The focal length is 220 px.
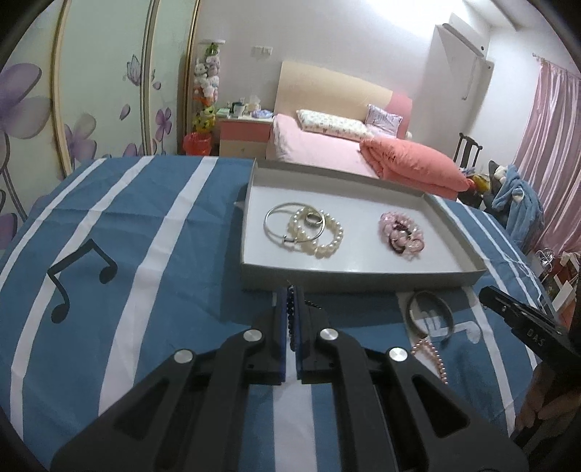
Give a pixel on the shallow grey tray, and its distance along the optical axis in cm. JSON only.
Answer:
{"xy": [363, 277], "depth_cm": 18.6}

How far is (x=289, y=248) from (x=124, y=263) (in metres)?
0.18

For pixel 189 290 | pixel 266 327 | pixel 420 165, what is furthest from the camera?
pixel 420 165

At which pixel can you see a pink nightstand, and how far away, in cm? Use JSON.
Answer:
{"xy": [243, 136], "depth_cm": 177.5}

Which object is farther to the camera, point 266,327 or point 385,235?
point 385,235

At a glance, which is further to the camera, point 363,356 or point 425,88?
point 425,88

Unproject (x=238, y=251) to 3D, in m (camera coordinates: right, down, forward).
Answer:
(-0.053, 0.015, 0.223)

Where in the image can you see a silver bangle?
(291, 222)

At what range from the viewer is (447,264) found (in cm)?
27.1

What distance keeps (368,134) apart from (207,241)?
189.8cm

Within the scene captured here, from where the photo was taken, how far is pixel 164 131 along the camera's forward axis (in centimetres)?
142.1

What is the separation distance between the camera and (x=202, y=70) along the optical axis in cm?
140.9

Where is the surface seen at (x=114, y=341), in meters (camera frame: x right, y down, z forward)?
(-0.139, 0.083, 0.122)

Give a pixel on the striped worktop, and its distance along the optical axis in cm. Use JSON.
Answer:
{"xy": [145, 225], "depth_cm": 22.2}

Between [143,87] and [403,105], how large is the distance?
2.42 metres

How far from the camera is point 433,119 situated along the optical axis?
6.784 feet

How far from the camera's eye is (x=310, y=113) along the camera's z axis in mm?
1826

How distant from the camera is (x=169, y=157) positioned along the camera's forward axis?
35.8 centimetres

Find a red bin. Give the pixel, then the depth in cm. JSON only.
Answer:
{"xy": [197, 143], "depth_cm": 166.1}

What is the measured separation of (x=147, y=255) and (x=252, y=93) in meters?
2.14

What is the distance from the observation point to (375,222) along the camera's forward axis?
0.31 m

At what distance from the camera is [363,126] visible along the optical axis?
1852 mm

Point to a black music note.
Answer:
(71, 257)
